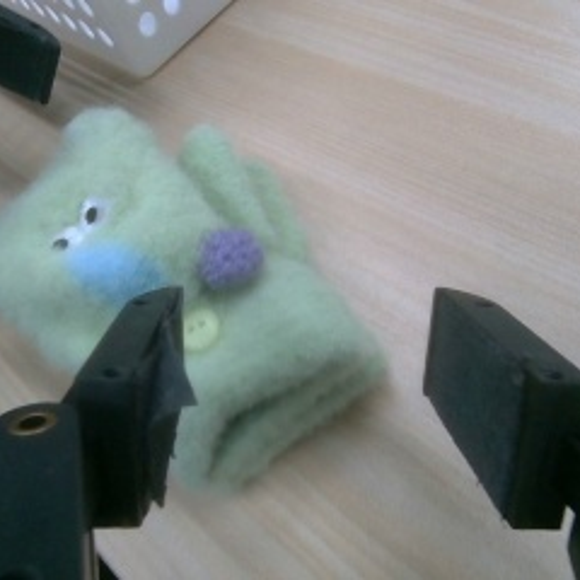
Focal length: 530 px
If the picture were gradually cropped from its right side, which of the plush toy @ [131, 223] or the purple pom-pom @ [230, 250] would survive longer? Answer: the plush toy
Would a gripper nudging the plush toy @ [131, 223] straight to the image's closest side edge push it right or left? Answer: left
